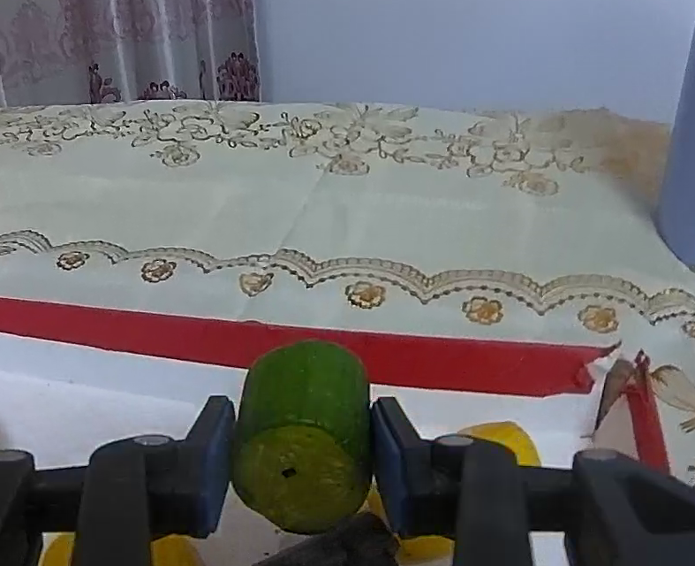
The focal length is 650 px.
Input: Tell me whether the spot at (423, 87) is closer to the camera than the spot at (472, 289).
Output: No.
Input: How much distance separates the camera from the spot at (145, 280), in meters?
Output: 0.312 m.
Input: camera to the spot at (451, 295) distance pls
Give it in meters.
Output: 0.299 m.
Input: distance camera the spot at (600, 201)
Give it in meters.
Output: 0.378 m.
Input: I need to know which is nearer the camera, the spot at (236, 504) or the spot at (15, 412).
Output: The spot at (236, 504).
